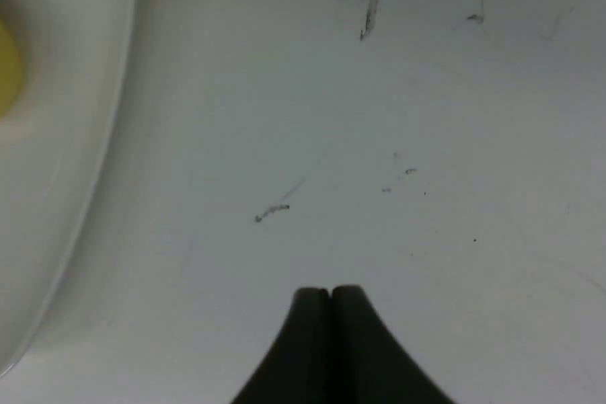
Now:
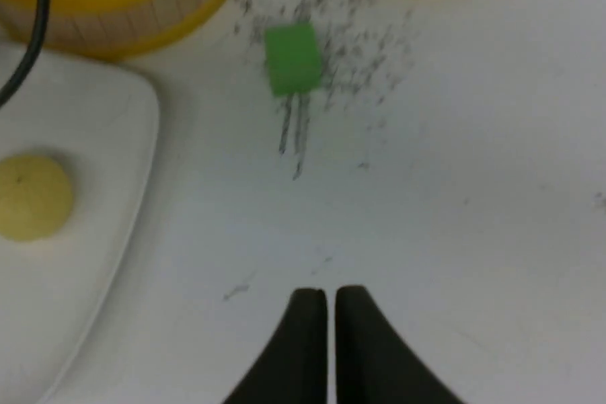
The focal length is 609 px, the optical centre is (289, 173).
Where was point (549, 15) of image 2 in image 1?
out of view
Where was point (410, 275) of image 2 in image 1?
[531, 200]
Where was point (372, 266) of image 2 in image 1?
[475, 185]
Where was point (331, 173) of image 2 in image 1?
[422, 31]
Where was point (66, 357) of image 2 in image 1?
[43, 293]
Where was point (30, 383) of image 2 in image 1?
[0, 324]
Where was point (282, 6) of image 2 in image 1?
out of view
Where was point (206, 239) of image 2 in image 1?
[225, 134]
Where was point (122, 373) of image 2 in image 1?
[118, 316]
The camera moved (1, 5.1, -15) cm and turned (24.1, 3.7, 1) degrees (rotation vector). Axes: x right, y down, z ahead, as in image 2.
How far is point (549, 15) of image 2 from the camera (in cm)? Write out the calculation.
In image 1: out of view, so can't triangulate
Estimated depth ≈ 45.3 cm
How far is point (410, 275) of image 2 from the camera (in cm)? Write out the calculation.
In image 1: (531, 200)
Lens distortion: small
With the camera's turn undone = (531, 200) rotated by (-24.1, -3.7, -1) degrees = (514, 470)
Shift in y = 470 − 275 = 195 px
Pixels from centre = 470 − 173 = 297 px
Depth = (focal length × move down − pixels from centre × move ahead) ÷ shift = (609 × 5.1 − 297 × (-15)) ÷ 195 = (3105.9 − (-4455)) ÷ 195 = 7560.9 ÷ 195 = 38.8 cm
